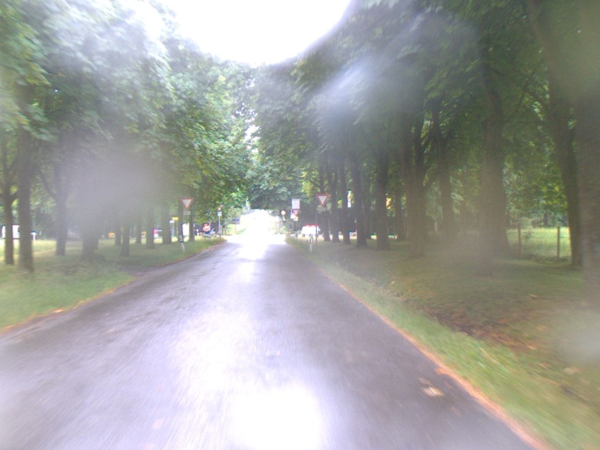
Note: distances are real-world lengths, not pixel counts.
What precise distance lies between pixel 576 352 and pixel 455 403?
205 inches

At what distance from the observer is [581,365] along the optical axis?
1160 cm

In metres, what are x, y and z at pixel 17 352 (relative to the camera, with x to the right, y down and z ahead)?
(-3.52, 1.51, 10.97)

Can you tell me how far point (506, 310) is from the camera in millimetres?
17477

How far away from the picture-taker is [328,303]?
1665 centimetres

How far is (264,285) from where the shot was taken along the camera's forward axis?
71.4 feet

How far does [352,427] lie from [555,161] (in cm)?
2965

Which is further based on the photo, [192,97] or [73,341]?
[192,97]

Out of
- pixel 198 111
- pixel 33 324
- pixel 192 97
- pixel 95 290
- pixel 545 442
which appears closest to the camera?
pixel 545 442

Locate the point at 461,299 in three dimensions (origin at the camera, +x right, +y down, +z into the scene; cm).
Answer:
(367, 162, 2025)

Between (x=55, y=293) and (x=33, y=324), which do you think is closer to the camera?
(x=33, y=324)

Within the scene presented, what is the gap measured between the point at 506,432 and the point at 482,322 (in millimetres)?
10196

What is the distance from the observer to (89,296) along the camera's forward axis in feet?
65.0

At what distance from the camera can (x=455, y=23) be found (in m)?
21.7

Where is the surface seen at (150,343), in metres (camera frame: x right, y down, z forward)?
(-1.92, 1.45, 11.37)

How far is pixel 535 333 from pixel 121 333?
6593mm

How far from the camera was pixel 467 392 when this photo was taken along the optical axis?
27.0 feet

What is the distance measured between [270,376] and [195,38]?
26.0 metres

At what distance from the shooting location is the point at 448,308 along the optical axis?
63.9 feet

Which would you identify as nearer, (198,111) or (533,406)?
(533,406)

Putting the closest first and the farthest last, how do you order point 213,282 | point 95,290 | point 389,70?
point 95,290
point 213,282
point 389,70

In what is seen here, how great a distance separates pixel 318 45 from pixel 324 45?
4.9 inches

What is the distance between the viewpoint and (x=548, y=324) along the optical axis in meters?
14.9
